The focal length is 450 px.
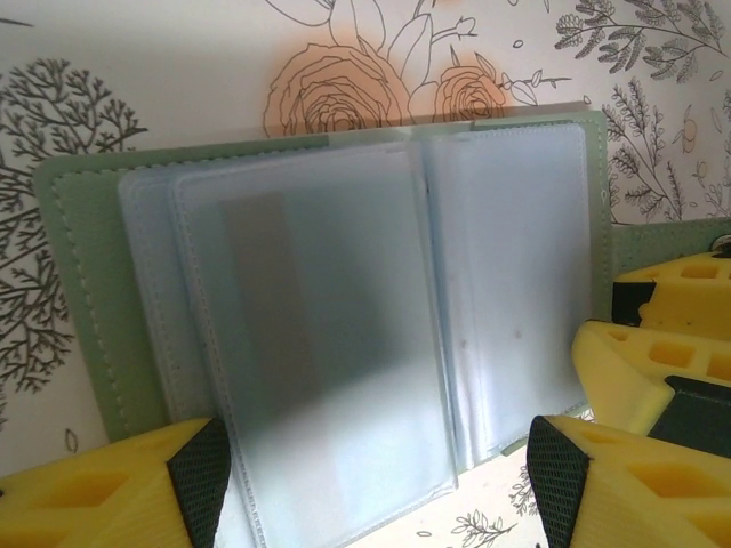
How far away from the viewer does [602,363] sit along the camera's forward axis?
0.432 ft

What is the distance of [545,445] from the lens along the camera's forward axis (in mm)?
84

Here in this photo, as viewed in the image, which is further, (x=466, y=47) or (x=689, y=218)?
(x=689, y=218)

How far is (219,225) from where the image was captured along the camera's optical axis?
8.9 centimetres

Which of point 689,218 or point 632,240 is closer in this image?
point 632,240

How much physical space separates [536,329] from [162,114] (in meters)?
0.118

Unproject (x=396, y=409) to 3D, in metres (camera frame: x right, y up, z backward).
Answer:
(0.007, -0.035, -0.116)

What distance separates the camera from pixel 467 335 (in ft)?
0.413

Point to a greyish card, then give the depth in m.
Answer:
(280, 309), 0.097 m

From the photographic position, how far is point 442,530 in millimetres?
140

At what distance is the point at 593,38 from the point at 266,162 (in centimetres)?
12.6

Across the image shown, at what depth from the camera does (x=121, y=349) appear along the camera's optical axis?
0.291ft

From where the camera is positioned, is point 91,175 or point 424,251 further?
point 424,251

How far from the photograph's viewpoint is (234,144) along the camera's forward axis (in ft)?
0.317

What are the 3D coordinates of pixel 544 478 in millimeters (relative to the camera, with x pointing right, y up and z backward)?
(34, -39, -85)

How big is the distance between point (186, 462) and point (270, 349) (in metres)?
0.029

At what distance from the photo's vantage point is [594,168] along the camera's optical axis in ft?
0.495
